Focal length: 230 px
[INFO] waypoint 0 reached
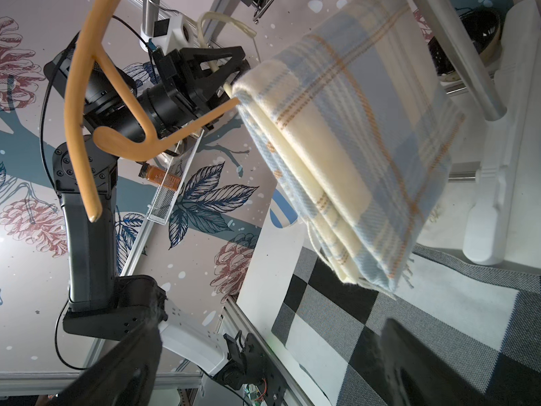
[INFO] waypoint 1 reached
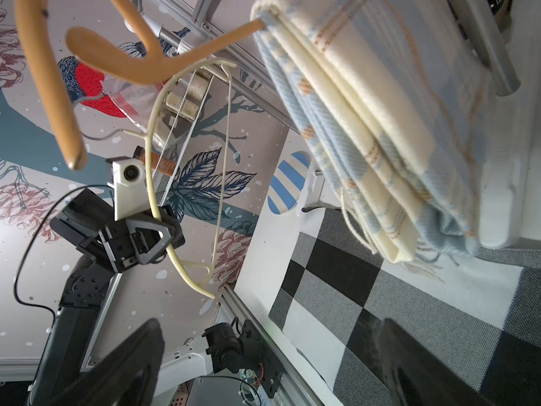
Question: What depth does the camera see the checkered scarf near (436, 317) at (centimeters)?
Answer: approximately 32.6 cm

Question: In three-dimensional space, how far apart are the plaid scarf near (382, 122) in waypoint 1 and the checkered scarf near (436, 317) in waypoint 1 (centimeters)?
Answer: approximately 31.9 cm

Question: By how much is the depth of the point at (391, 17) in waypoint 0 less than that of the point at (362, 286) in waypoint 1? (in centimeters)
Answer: 19.9 cm

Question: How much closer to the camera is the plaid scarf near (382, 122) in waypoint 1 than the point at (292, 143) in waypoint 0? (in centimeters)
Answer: 3.9 cm

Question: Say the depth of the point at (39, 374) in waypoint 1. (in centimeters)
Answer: approximately 35.5 cm

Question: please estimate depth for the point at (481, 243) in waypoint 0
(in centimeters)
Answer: approximately 30.5 cm

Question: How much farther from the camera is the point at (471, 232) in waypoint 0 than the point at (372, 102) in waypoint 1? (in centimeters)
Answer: 18.2 cm

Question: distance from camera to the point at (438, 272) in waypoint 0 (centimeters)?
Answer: approximately 36.2 cm

